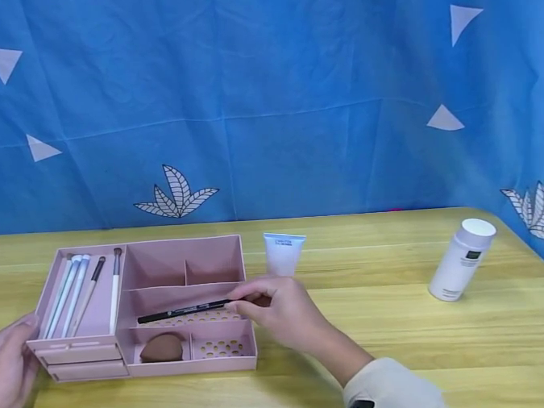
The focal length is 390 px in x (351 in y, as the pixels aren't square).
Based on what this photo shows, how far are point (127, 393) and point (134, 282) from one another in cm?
17.2

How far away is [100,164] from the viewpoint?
0.600m

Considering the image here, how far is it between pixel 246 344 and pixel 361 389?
183mm

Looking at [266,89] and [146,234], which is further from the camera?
[146,234]

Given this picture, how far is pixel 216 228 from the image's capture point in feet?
2.386

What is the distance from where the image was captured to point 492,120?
643mm

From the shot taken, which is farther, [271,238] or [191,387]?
[271,238]

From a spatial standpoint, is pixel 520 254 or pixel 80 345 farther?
pixel 520 254

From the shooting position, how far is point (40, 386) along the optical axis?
0.444 metres

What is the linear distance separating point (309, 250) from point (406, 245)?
6.22 inches

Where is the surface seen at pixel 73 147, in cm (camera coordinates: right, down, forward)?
(-30.9, -9.9, 56.8)

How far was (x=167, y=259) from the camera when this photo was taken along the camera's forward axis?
0.550 m

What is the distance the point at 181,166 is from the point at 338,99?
10.56 inches

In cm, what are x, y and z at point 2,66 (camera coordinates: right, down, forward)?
(-36.1, -20.7, 46.8)

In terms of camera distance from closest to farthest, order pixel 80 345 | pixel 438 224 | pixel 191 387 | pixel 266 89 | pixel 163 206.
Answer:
1. pixel 80 345
2. pixel 191 387
3. pixel 266 89
4. pixel 163 206
5. pixel 438 224

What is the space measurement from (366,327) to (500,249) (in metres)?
0.290

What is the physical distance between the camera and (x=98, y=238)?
26.73 inches

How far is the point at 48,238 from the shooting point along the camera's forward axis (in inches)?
26.05

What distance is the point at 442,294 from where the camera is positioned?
1.989 feet

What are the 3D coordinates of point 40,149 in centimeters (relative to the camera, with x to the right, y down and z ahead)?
(-35.8, -9.6, 55.3)

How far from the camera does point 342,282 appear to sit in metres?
0.631

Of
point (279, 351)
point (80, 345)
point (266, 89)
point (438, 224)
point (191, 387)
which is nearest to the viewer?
point (80, 345)

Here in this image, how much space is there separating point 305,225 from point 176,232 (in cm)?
23.9
